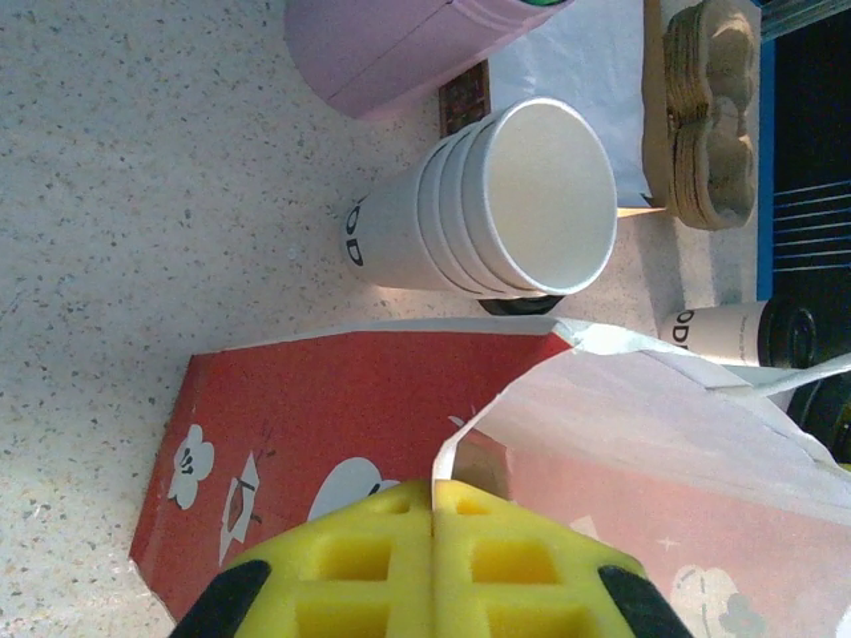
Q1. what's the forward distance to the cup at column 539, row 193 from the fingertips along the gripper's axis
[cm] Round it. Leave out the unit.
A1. 20

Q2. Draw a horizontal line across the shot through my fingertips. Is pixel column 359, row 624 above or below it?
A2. below

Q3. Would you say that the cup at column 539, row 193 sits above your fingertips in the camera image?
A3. yes

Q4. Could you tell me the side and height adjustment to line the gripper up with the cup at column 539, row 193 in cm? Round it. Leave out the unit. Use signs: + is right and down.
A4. [5, -1]

